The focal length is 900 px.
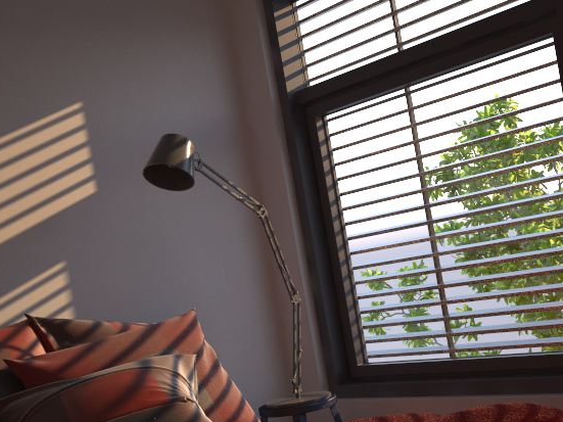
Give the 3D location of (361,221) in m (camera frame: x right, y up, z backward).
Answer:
(0.37, -0.05, -4.14)

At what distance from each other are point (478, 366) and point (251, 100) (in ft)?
5.45

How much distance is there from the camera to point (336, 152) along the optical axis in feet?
13.8

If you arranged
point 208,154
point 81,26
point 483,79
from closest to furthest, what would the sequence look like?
point 483,79, point 81,26, point 208,154

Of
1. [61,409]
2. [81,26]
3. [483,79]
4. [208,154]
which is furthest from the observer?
[208,154]

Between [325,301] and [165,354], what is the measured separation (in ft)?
4.09

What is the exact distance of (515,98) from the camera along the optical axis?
3.49 metres

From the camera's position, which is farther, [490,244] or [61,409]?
[490,244]

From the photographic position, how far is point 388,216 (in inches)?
158

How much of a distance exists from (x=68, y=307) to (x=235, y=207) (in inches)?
38.8

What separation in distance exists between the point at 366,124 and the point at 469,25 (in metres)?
0.71

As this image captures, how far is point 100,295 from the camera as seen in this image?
3.71 m

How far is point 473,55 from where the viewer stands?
356 centimetres

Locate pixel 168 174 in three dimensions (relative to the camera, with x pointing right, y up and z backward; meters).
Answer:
(-0.43, 0.14, -3.49)

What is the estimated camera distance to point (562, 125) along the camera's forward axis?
3.35m

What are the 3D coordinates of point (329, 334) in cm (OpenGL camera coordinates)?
(22, -58, -418)

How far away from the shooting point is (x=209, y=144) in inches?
166

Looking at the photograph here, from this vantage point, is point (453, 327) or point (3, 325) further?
point (453, 327)

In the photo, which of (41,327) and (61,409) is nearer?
(61,409)

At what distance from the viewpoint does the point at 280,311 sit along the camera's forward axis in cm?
433

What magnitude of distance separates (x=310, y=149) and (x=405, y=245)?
69cm

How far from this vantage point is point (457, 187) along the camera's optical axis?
372cm

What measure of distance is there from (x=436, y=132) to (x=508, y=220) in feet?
1.63
